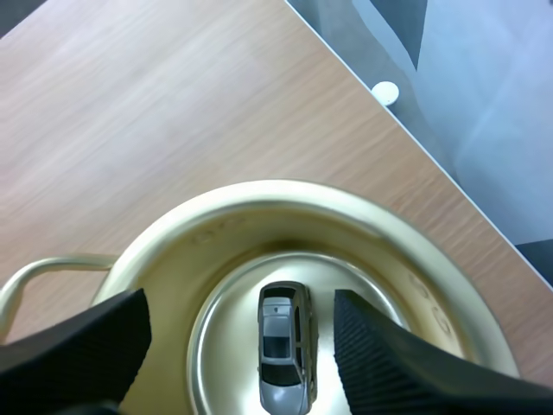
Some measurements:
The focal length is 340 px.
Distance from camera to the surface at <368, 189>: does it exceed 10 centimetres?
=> Yep
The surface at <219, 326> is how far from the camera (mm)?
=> 196 millimetres
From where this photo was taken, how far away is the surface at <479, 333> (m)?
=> 0.106 metres
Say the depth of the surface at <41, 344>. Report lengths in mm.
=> 72 millimetres
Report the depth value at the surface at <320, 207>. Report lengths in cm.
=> 12.7 centimetres
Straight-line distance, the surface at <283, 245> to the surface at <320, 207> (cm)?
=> 6.2 centimetres
